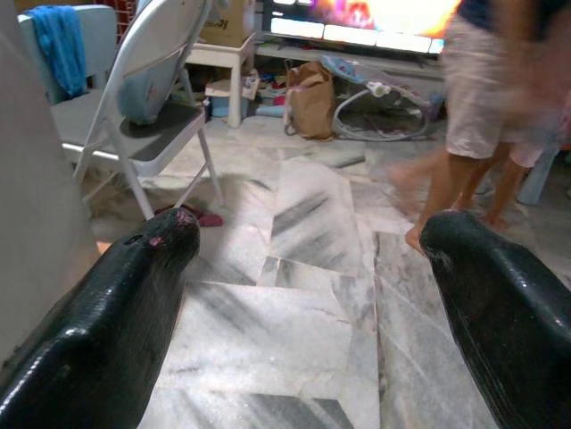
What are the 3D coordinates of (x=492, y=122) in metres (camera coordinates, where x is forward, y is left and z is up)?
(1.047, -0.604, 0.252)

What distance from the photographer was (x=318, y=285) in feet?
3.67

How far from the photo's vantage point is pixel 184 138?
1.02 m

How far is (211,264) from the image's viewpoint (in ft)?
3.78

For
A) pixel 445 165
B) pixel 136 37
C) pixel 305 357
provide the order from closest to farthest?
pixel 136 37
pixel 305 357
pixel 445 165

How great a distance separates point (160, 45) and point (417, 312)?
0.98 m

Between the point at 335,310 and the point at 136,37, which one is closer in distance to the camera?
the point at 136,37

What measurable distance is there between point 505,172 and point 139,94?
4.056ft

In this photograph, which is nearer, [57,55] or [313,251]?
[57,55]

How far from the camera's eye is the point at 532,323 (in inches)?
2.44

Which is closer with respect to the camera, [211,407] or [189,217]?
[189,217]

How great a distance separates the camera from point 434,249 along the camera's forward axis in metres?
0.10

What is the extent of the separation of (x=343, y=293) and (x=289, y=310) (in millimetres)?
178

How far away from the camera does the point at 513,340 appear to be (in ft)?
0.22

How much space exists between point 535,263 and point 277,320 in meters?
0.98

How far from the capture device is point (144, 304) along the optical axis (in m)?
0.07

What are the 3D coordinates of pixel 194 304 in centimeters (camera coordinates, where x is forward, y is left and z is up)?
(103.1, 25.3, -26.8)

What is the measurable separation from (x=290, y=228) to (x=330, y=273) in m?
0.25

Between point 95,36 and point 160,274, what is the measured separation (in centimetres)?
127.2

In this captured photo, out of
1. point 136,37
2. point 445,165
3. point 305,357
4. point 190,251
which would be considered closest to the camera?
point 190,251

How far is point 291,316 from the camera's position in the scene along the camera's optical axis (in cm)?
102.1

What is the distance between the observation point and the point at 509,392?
0.221 feet

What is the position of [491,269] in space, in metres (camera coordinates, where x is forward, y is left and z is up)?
(0.072, -0.041, -0.012)
